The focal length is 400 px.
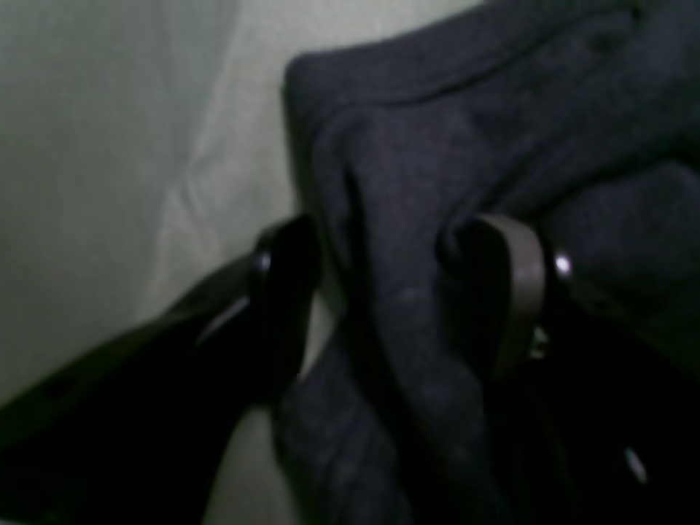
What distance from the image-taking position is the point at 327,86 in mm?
113

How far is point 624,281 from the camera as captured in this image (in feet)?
0.36

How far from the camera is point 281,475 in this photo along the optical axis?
95 mm

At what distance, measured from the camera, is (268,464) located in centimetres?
9.5

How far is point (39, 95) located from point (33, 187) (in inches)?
0.90

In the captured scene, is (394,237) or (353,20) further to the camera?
(353,20)

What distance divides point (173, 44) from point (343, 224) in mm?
67

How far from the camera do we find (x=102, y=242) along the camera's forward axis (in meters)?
0.10

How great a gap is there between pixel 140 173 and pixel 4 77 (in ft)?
0.12

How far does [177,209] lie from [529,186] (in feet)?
0.33

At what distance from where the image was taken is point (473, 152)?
0.389 feet

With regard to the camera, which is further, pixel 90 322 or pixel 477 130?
pixel 477 130

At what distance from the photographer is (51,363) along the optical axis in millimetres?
97

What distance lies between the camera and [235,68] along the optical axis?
0.380ft

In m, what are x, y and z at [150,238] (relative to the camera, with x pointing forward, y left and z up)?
(0.105, 0.049, 0.006)

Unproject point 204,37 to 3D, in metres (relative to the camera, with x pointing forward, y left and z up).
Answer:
(0.115, 0.039, 0.062)

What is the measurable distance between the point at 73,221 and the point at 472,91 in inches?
4.56

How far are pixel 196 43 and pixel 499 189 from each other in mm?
95

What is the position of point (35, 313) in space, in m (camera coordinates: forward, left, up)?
(0.098, 0.070, -0.012)

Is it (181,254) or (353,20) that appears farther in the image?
(353,20)

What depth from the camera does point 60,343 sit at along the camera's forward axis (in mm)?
98
